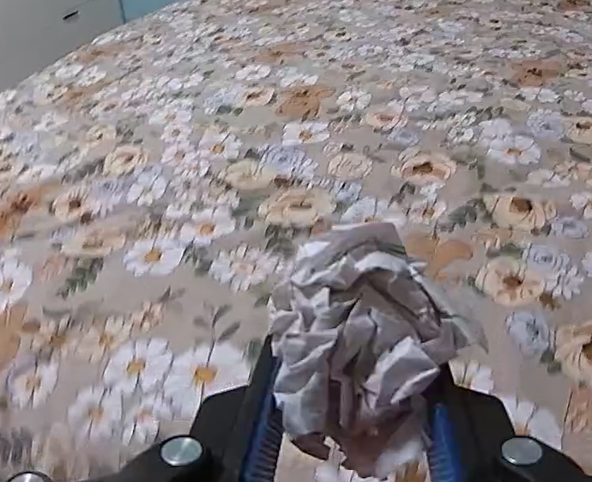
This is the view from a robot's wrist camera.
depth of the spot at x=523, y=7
~141.1 centimeters
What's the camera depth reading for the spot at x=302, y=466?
~37.1 centimeters
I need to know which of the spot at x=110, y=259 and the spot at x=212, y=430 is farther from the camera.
the spot at x=110, y=259
